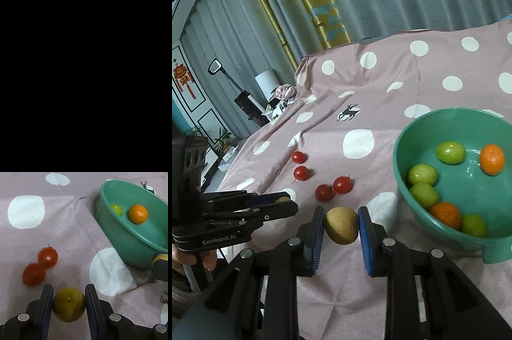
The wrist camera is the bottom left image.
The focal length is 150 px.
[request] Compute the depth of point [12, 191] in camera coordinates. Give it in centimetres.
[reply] The depth is 28.2 centimetres.
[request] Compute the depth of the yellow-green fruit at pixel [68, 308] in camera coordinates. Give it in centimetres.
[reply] The depth is 10.3 centimetres.
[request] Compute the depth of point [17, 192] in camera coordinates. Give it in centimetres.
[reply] The depth is 28.6 centimetres.
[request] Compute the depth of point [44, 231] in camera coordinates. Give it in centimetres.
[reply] The depth is 24.9 centimetres.
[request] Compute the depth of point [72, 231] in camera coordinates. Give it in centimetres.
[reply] The depth is 25.0 centimetres.
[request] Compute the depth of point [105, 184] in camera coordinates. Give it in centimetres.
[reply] The depth is 26.3 centimetres.
